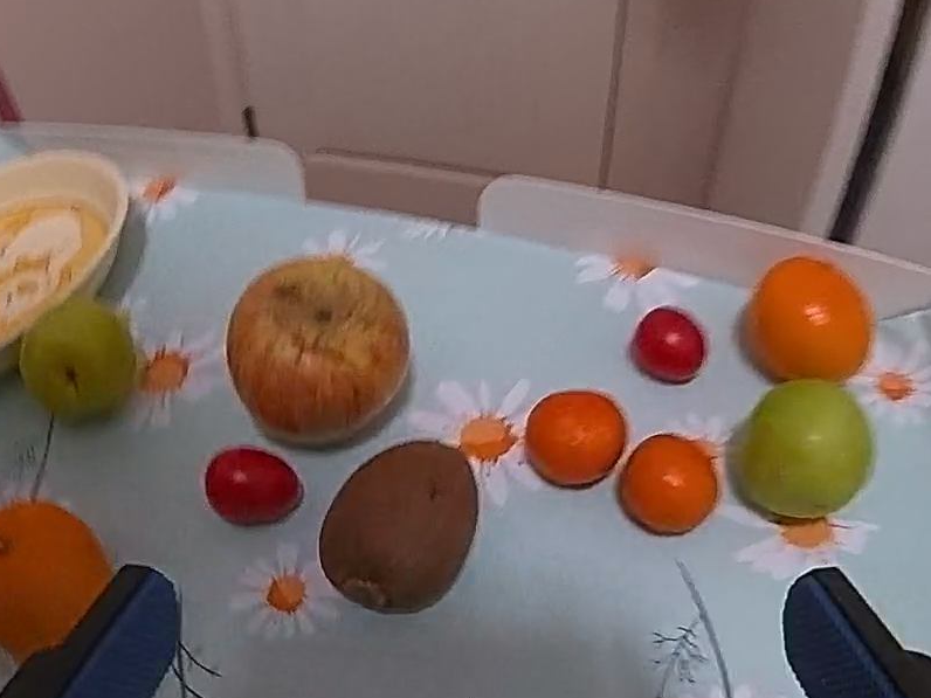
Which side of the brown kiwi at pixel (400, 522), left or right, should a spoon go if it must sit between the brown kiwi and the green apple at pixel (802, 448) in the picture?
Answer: right
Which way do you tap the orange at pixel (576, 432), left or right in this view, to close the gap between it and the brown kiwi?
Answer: left
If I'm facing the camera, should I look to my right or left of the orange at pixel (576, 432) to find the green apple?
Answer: left
